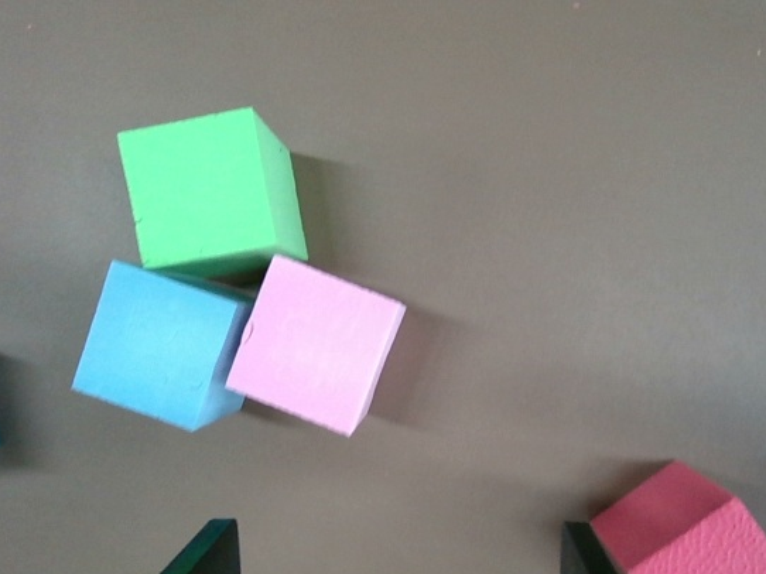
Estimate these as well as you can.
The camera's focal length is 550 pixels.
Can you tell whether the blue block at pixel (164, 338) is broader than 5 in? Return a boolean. False
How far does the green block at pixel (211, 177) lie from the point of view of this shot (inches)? Approx. 9 in
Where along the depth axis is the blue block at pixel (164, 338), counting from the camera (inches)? Approx. 10 in
